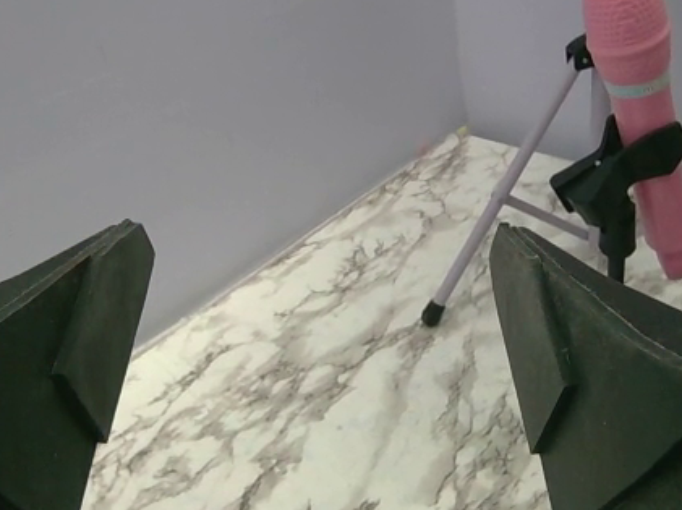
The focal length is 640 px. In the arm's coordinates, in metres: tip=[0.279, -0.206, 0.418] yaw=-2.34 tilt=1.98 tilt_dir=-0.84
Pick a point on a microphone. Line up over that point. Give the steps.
Microphone: pixel (639, 114)
Spot straight below the gripper: below the picture
Error right in the picture ≈ 0.169 m
Error up in the picture ≈ 0.228 m
Picture right, in the arm's axes = (cos(yaw), sin(yaw)) = (cos(-2.34), sin(-2.34)) = (-0.696, -0.718)
Picture up, in the arm's axes = (-sin(yaw), cos(yaw)) = (0.718, -0.696)
Move = error right × picture right + error up × picture up = 0.169 × (-0.696, -0.718) + 0.228 × (0.718, -0.696) = (0.046, -0.280) m
Goal = tip + move = (0.279, -0.206) + (0.046, -0.280) = (0.325, -0.486) m
Distance to move = √(0.046² + (-0.280)²) = 0.284 m
Lined up before moving (within 0.02 m)? 0.284 ≥ 0.02, so no
